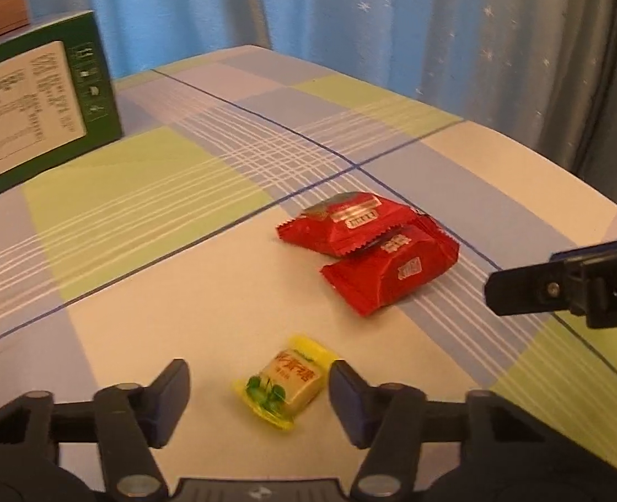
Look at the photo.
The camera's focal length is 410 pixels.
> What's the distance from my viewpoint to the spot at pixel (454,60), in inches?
33.5 inches
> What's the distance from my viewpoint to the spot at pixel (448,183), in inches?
11.6 inches
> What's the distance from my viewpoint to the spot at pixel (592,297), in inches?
4.4 inches
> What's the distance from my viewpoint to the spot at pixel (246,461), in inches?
5.7 inches
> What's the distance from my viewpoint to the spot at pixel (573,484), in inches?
2.1 inches
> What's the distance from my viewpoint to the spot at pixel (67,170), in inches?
12.1 inches
